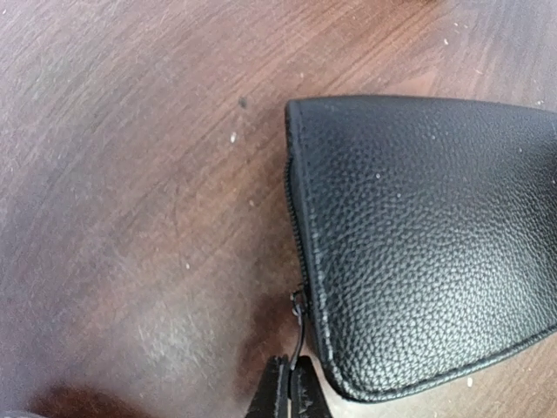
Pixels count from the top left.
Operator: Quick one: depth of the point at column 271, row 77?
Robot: 12.1 centimeters
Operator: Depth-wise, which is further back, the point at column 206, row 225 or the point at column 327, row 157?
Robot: the point at column 206, row 225
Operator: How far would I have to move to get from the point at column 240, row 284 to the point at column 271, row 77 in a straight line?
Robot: 8.9 centimeters
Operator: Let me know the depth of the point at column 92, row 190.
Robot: 11.2 centimeters
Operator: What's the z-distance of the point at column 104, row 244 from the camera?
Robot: 11.0 centimeters
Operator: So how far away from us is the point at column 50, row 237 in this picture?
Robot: 10.9 centimeters
